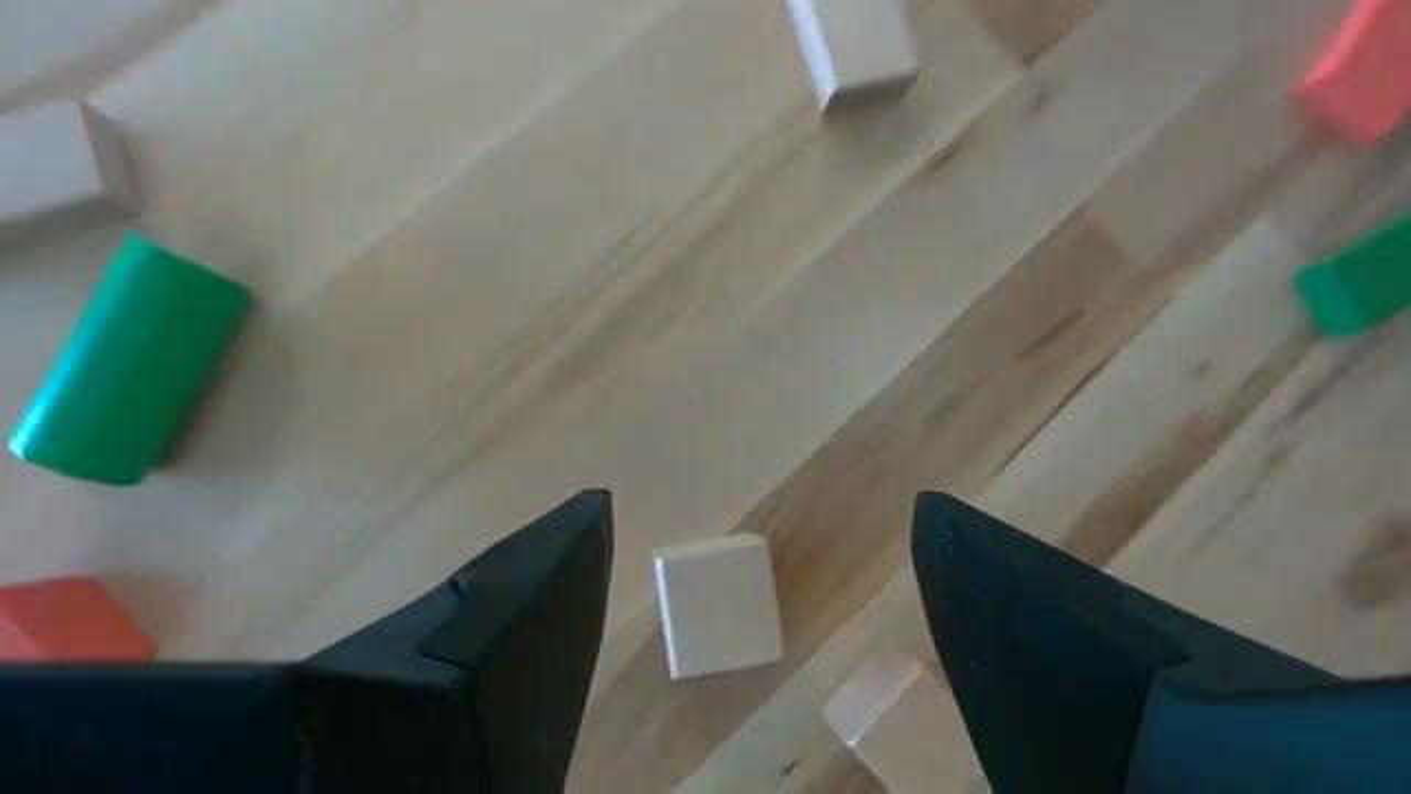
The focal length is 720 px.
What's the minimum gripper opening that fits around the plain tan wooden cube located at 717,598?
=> 1.3 inches
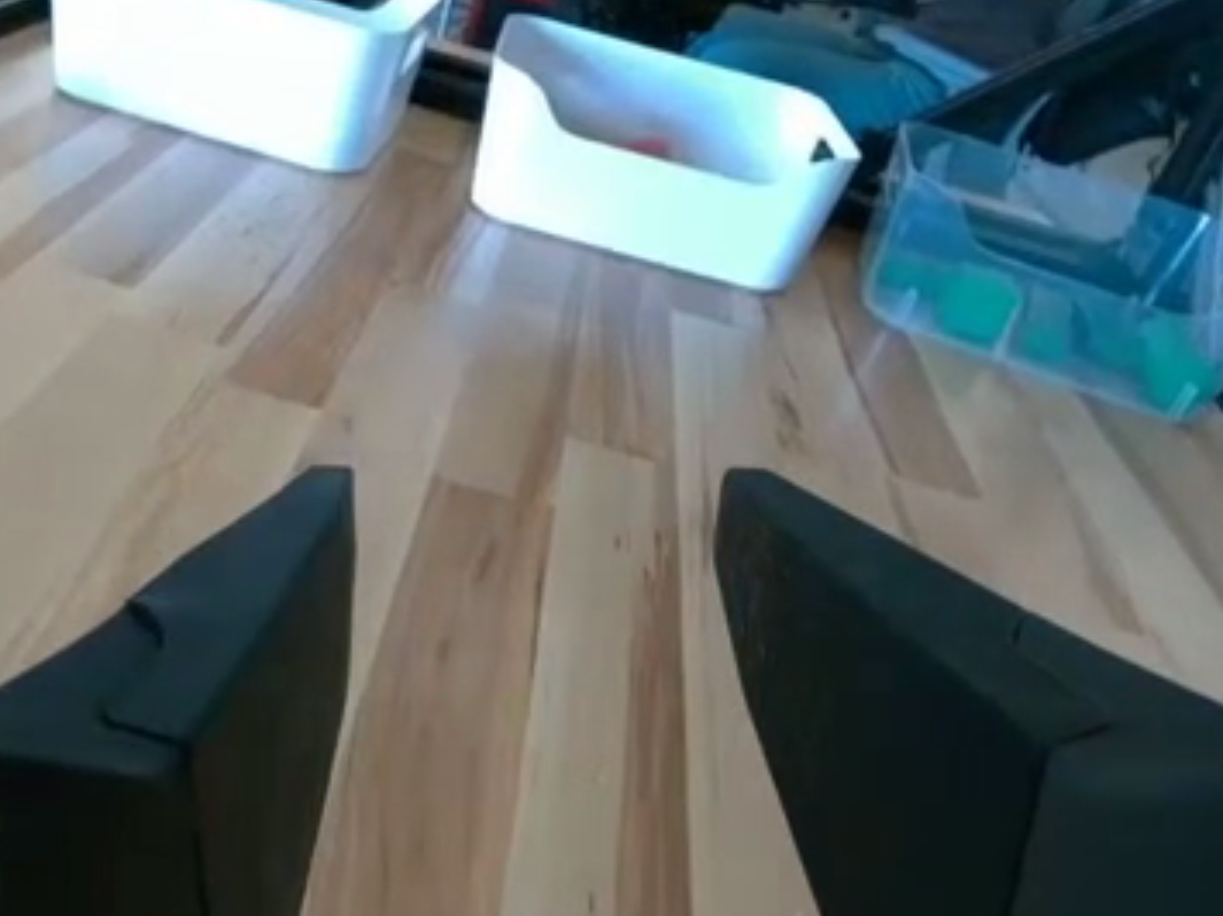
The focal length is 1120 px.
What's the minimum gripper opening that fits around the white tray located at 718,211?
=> 7.1 inches
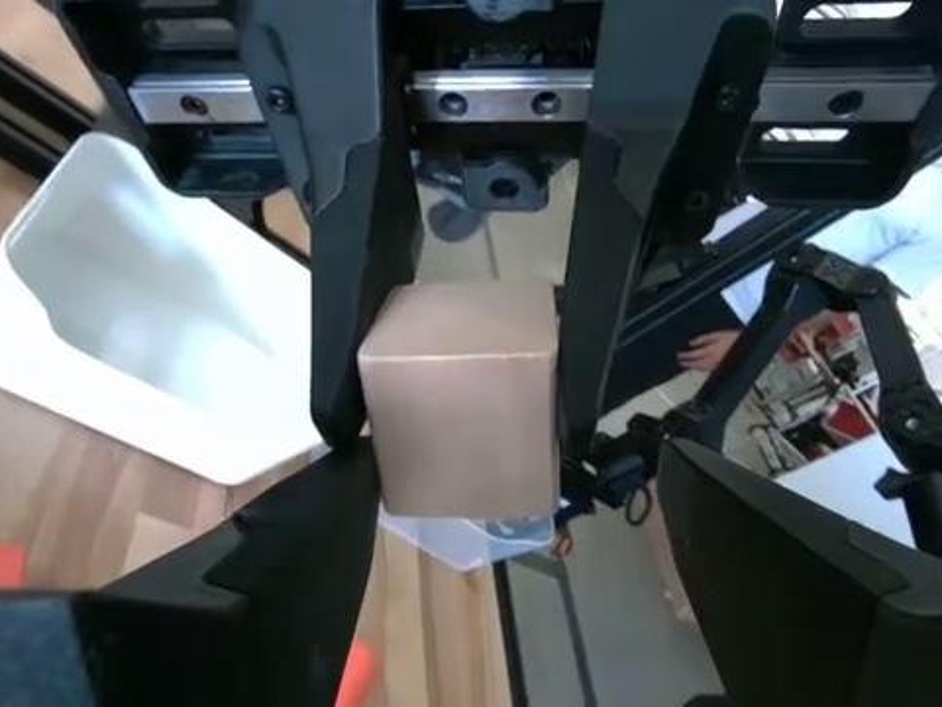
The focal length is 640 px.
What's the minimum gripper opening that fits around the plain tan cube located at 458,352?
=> 1.2 inches
